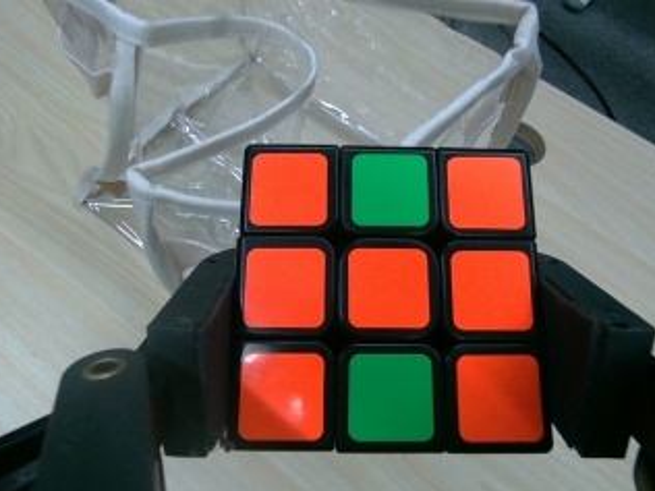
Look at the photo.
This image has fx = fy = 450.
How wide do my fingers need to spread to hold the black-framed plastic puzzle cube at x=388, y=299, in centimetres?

The black-framed plastic puzzle cube at x=388, y=299: about 5.5 centimetres.

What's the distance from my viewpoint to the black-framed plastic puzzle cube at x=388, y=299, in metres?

Estimated at 0.081 metres.

